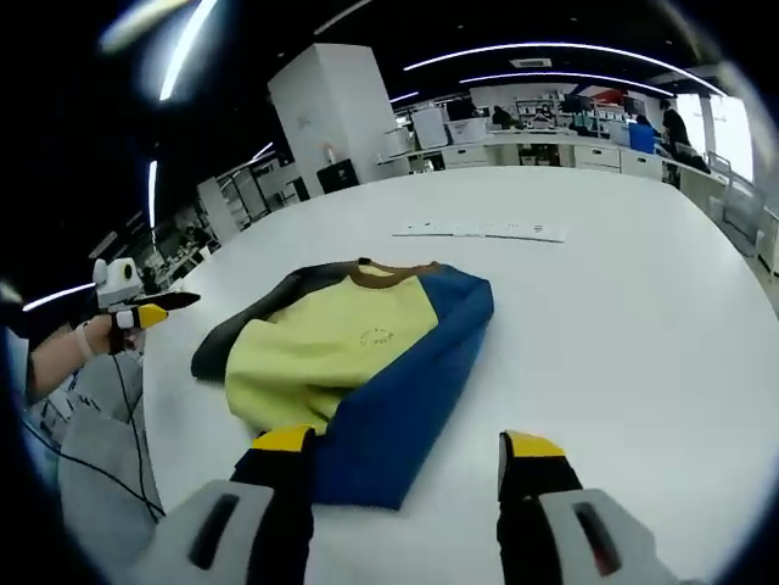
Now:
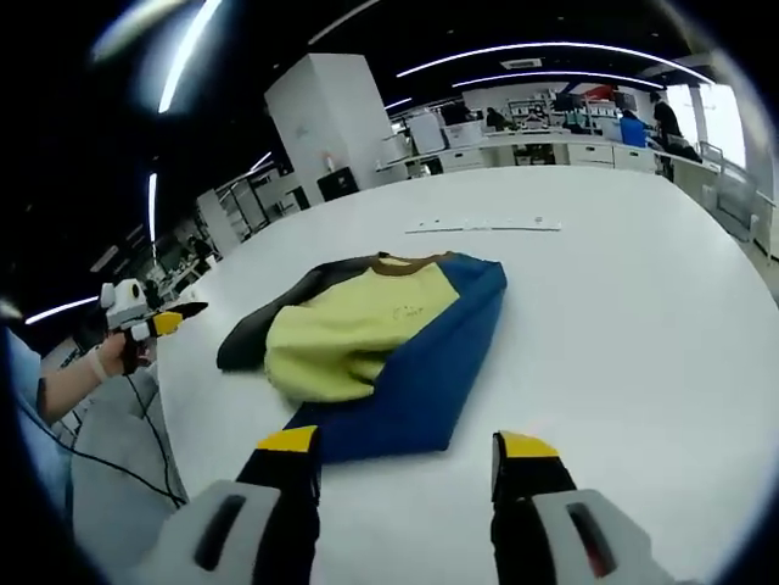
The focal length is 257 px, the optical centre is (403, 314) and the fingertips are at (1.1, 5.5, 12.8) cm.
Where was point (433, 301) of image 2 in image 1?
[408, 325]
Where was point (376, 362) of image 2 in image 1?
[336, 399]
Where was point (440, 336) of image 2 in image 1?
[410, 372]
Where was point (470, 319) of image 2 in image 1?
[447, 353]
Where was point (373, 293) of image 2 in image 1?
[347, 307]
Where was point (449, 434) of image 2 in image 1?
[409, 487]
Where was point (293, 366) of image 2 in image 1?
[252, 395]
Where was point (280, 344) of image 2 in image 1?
[239, 370]
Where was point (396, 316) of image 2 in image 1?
[363, 341]
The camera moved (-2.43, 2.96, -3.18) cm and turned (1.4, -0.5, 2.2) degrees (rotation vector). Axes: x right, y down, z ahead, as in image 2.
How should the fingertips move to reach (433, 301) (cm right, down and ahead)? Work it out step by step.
In image 1: (408, 325)
Lens distortion: small
With the camera's turn undone = (408, 325) rotated by (-1.4, 0.5, -2.2) degrees = (411, 331)
Parallax in y = 331 − 301 = 30 px
Pixels from centre = 331 − 314 = 17 px
Depth = (focal length × move down − pixels from centre × move ahead) ÷ parallax = (257 × 2.96 − 17 × (-3.18)) ÷ 30 = (760.72 − (-54.06)) ÷ 30 = 814.78 ÷ 30 = 27.2 cm
Right of the camera = (x − centre x) × depth ÷ focal length = (433 − 403) × 27.2 ÷ 257 = 3.2 cm
Down from the camera = (y − centre y) × depth ÷ focal length = (301 − 314) × 27.2 ÷ 257 = -1.4 cm
Offset = (right, down, depth) − fingertips = (3.2, -1.4, 27.2) − (1.1, 5.5, 12.8) = (2.1, -6.9, 14.4) cm
Is that point where the fingertips would close? no
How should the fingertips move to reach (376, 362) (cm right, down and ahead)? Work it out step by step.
In image 1: (336, 399)
Lens distortion: too large to triangulate
Depth ≈ 21.0 cm
Right of the camera = (x − centre x) × depth ÷ focal length = (376 − 403) × 21.0 ÷ 257 = -2.2 cm
Down from the camera = (y − centre y) × depth ÷ focal length = (362 − 314) × 21.0 ÷ 257 = 3.9 cm
Offset = (right, down, depth) − fingertips = (-2.2, 3.9, 21.0) − (1.1, 5.5, 12.8) = (-3.3, -1.6, 8.2) cm
Is that point where the fingertips would close? no
